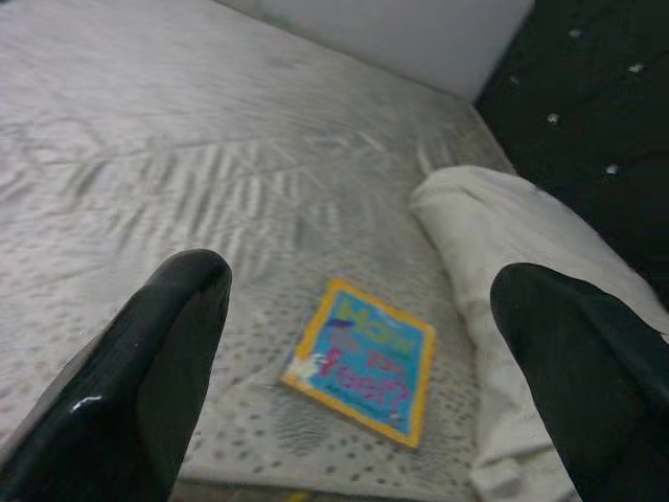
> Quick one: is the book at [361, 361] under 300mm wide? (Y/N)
Y
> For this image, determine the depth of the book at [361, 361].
532mm
